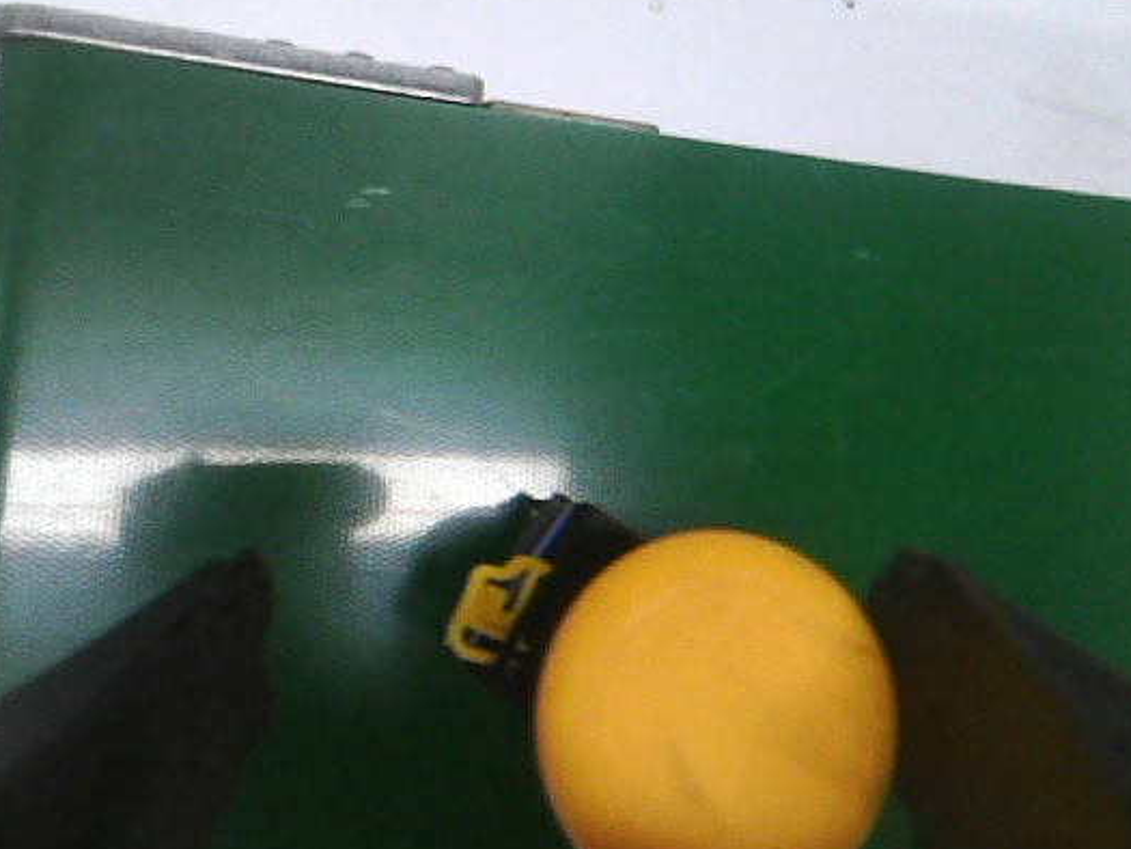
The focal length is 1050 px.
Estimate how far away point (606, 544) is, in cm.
17.1
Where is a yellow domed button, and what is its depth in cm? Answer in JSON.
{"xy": [714, 703], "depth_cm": 11.0}
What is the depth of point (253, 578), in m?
0.117
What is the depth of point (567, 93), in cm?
26.2
